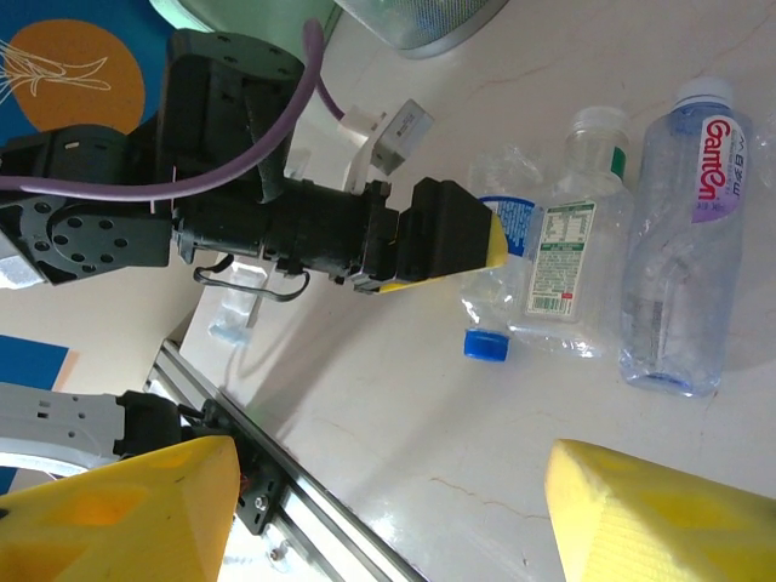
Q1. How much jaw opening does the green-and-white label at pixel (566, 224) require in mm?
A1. Approx. 26 millimeters.

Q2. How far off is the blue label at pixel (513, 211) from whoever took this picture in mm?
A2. Approx. 326 millimeters.

